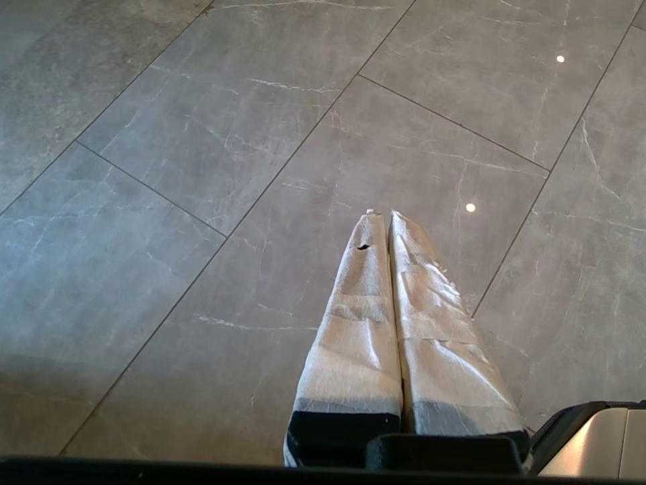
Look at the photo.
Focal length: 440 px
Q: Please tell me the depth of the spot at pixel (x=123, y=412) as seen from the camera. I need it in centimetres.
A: ~65.3 centimetres
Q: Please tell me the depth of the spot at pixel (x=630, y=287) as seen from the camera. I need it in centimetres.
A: ~67.8 centimetres
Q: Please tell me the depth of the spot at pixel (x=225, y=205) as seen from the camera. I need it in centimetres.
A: ~77.3 centimetres
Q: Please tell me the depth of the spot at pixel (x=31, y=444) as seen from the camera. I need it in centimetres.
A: ~64.3 centimetres
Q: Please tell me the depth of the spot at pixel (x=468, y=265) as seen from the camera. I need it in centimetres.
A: ~70.8 centimetres
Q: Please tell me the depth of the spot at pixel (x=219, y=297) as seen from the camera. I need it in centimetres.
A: ~71.0 centimetres
